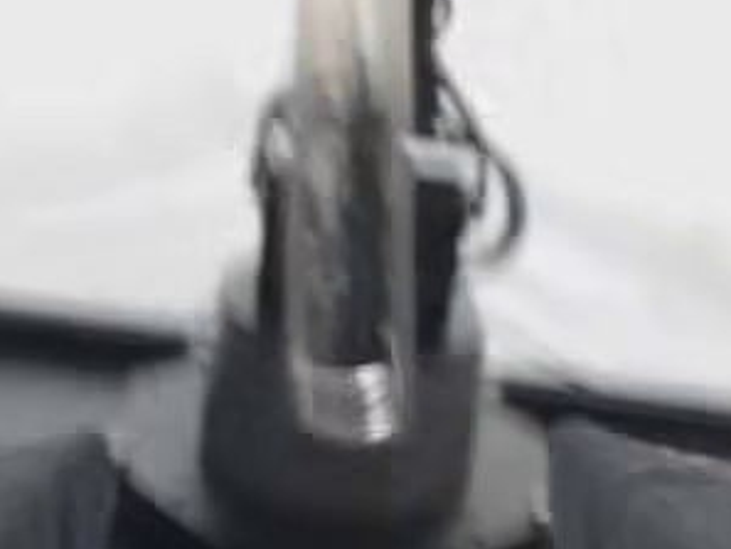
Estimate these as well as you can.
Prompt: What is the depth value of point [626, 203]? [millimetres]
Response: 973 millimetres or so.

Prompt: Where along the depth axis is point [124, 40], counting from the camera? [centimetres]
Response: 94.5 centimetres from the camera.

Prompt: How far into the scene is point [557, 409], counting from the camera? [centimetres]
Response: About 83.9 centimetres from the camera.

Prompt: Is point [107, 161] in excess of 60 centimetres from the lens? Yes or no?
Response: yes

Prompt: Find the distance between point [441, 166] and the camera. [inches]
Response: Roughly 23.2 inches from the viewpoint.

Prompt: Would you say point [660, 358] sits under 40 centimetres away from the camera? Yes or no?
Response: no

